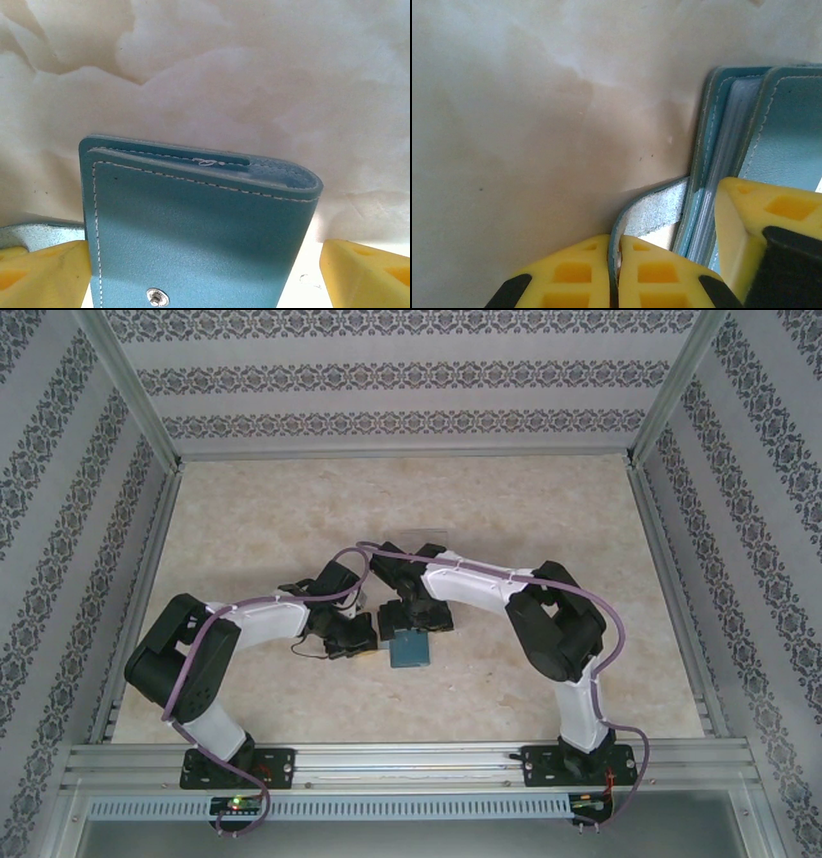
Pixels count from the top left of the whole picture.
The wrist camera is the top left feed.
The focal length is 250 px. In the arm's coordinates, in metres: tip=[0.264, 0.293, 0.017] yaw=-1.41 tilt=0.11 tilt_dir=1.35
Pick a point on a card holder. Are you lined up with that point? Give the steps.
Card holder: pixel (198, 237)
Spot straight below the gripper: (206, 252)
Gap right in the image ~ -0.001 m
Gap up in the image ~ 0.016 m
Image right, in the arm's axes = (cos(yaw), sin(yaw)) = (cos(-1.41), sin(-1.41)) = (0.160, -0.987)
Image up, in the arm's axes = (-sin(yaw), cos(yaw)) = (0.987, 0.160)
Move = gap right * image right + gap up * image up = -0.001 * (0.160, -0.987) + 0.016 * (0.987, 0.160) = (0.016, 0.004) m
Target = tip + move = (0.264, 0.293) + (0.016, 0.004) = (0.280, 0.297) m
Length of the move = sqrt(0.016**2 + 0.004**2) = 0.016 m
Lined up (within 0.02 m)? 0.016 < 0.02, so yes
